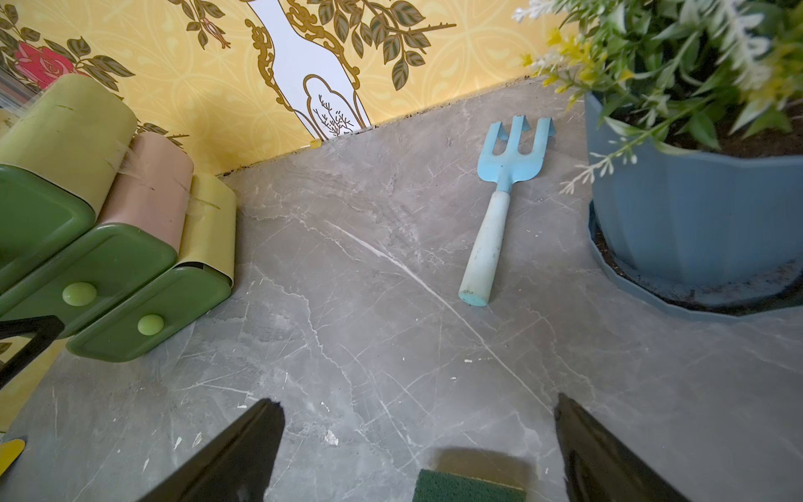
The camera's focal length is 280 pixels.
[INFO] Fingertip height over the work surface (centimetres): 14
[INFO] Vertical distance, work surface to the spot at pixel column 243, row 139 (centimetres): 4
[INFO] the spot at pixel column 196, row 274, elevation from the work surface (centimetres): 6
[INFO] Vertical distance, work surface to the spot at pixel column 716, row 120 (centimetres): 13
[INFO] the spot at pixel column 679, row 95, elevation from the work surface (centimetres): 13
